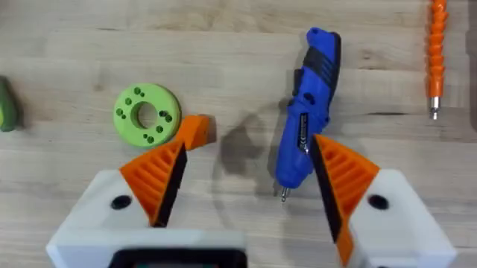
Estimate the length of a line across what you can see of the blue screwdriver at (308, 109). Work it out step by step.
Physical size ≈ 19.8 cm
Edge pixels: (293, 188), (325, 30)
Apparent size = √((325 − 293)² + (188 − 30)²) = 161 px
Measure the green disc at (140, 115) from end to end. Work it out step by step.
Physical size ≈ 9.2 cm
Edge pixels: (113, 115), (180, 115)
Apparent size = 180 − 113 = 67 px
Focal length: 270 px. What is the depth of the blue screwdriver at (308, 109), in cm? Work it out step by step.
Distance from the camera = focal length × physical size ÷ apparent size = 270 × 19.8 ÷ 161 = 33.2 cm
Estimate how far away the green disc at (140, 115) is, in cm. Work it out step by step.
Distance from the camera = focal length × physical size ÷ apparent size = 270 × 9.2 ÷ 67 = 37.1 cm
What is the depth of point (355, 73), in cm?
36.6
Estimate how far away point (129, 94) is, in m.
0.372
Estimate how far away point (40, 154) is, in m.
0.404
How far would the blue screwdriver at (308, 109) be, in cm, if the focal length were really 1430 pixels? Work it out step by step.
Distance from the camera = focal length × physical size ÷ apparent size = 1430 × 19.8 ÷ 161 = 175.9 cm
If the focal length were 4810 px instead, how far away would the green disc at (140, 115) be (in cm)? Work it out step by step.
Distance from the camera = focal length × physical size ÷ apparent size = 4810 × 9.2 ÷ 67 = 660.5 cm
